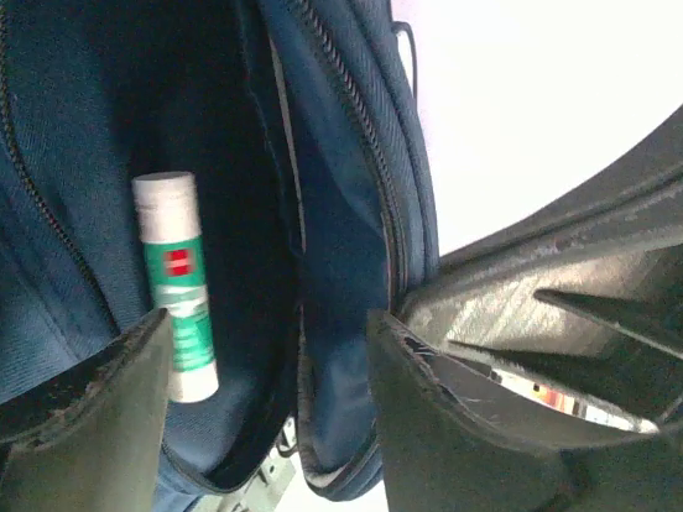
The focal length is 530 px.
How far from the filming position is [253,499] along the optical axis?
16.76 inches

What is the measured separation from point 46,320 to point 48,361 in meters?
0.013

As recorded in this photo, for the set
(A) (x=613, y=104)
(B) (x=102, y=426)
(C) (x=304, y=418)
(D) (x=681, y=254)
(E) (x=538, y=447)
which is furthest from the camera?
(A) (x=613, y=104)

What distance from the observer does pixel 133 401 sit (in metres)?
0.097

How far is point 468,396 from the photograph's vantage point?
8.8 centimetres

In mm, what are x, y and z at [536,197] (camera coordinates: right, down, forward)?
(217, -66, 631)

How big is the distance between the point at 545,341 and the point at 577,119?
1.570 feet

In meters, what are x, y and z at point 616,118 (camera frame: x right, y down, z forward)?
(0.265, -0.134, 0.552)

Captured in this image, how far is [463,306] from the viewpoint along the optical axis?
0.140 m

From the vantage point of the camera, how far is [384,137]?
0.114m

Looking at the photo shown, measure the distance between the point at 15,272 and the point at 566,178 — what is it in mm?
578

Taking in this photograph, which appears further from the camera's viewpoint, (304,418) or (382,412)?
(304,418)

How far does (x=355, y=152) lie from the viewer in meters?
0.121

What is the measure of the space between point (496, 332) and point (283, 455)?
34.6 cm

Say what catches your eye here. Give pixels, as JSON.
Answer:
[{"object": "glue stick", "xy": [175, 285]}]

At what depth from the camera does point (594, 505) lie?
1.98 inches

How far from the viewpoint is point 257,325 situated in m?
0.254

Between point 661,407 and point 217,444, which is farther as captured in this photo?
point 217,444
